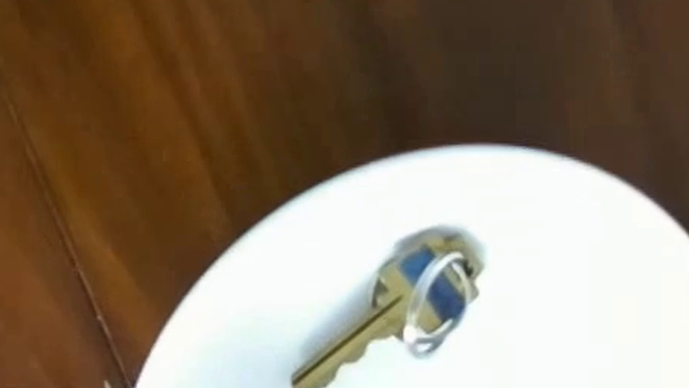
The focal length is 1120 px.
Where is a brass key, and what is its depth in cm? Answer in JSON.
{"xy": [452, 289], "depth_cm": 24.5}
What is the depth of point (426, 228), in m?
0.24
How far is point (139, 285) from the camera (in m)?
0.24
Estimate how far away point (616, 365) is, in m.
0.25
